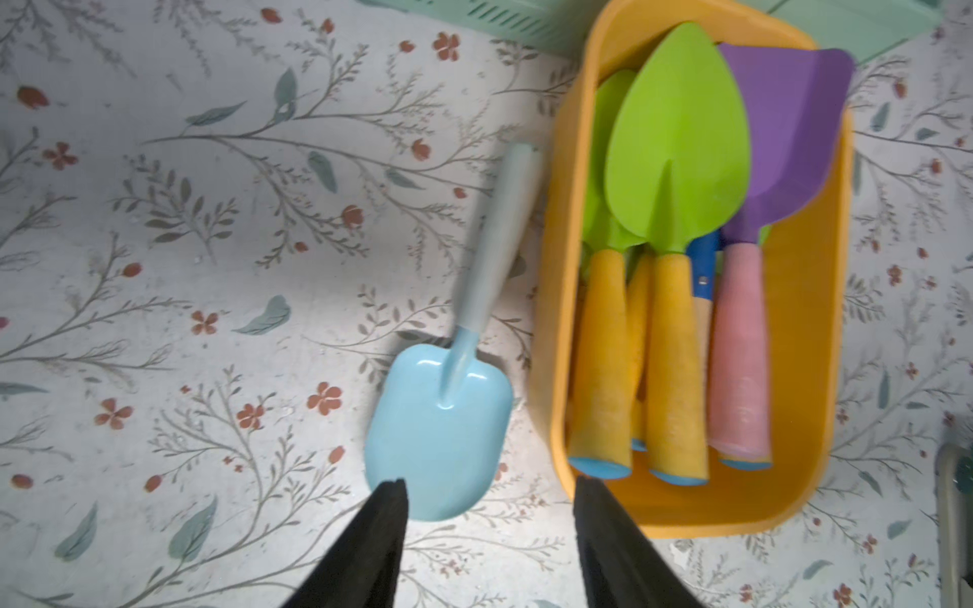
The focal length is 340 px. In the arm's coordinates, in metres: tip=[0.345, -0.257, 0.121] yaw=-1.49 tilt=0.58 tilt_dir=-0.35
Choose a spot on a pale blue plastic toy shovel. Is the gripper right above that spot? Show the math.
Pale blue plastic toy shovel: at (437, 429)
Where the gripper would land: (437, 406)
Offset right in the picture ≈ 0.000 m
Offset up in the picture ≈ -0.012 m
Picture right, in the arm's axes = (cos(yaw), sin(yaw)) = (cos(-1.49), sin(-1.49)) = (0.081, -0.997)
Picture up, in the arm's axes = (-sin(yaw), cos(yaw)) = (0.997, 0.081)
Move = offset right × picture right + offset up × picture up = 0.000 × (0.081, -0.997) + (-0.012) × (0.997, 0.081) = (-0.012, -0.001) m
Target = tip + move = (0.345, -0.257) + (-0.012, -0.001) = (0.333, -0.258) m
Distance to move = √((-0.012)² + (-0.001)²) = 0.012 m
Lined up (within 0.02 m)? 0.012 < 0.02, so yes
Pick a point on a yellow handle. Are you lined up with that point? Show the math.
Yellow handle: at (674, 368)
Where the gripper would land: (437, 406)
Offset right in the picture ≈ 0.106 m
Offset up in the picture ≈ 0.024 m
Picture right, in the arm's axes = (cos(yaw), sin(yaw)) = (cos(-1.49), sin(-1.49)) = (0.081, -0.997)
Picture up, in the arm's axes = (-sin(yaw), cos(yaw)) = (0.997, 0.081)
Move = offset right × picture right + offset up × picture up = 0.106 × (0.081, -0.997) + 0.024 × (0.997, 0.081) = (0.033, -0.104) m
Target = tip + move = (0.345, -0.257) + (0.033, -0.104) = (0.378, -0.361) m
Distance to move = √(0.033² + (-0.104)²) = 0.109 m
Lined up (within 0.02 m)? 0.109 ≥ 0.02, so no
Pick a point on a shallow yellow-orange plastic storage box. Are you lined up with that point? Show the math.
Shallow yellow-orange plastic storage box: at (741, 503)
Where the gripper would land: (437, 406)
Offset right in the picture ≈ 0.155 m
Offset up in the picture ≈ -0.047 m
Picture right, in the arm's axes = (cos(yaw), sin(yaw)) = (cos(-1.49), sin(-1.49)) = (0.081, -0.997)
Picture up, in the arm's axes = (-sin(yaw), cos(yaw)) = (0.997, 0.081)
Move = offset right × picture right + offset up × picture up = 0.155 × (0.081, -0.997) + (-0.047) × (0.997, 0.081) = (-0.034, -0.158) m
Target = tip + move = (0.345, -0.257) + (-0.034, -0.158) = (0.311, -0.415) m
Distance to move = √((-0.034)² + (-0.158)²) = 0.162 m
Lined up (within 0.02 m)? 0.162 ≥ 0.02, so no
